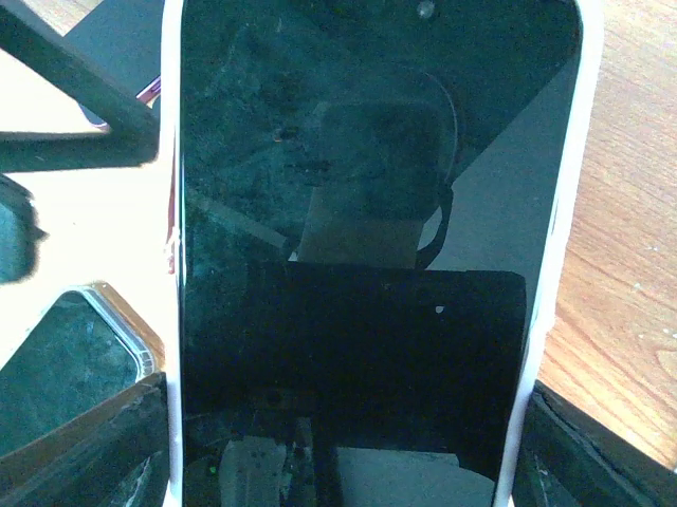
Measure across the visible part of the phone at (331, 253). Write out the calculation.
Physical span ≈ 7.3 cm
Opposite edges: (177, 253), (562, 253)
Span in the image = 562 - 177 = 385 px
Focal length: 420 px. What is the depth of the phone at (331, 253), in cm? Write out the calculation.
Depth = focal length * physical span / span in the image = 420 * 7.3 / 385 = 8.0 cm
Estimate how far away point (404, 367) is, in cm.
8.6
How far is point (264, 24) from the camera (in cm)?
7.4
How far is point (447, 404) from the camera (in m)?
0.086
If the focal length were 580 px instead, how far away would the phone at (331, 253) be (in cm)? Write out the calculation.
Depth = focal length * physical span / span in the image = 580 * 7.3 / 385 = 11.0 cm
